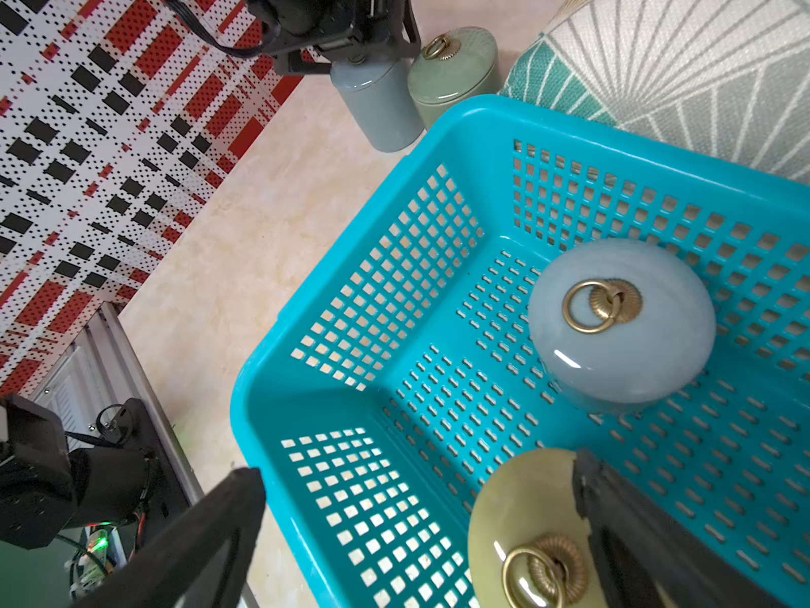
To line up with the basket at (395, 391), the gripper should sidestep left.
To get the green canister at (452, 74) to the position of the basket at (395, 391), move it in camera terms 1.9 inches to the left, 9.6 inches down and 0.4 inches forward.
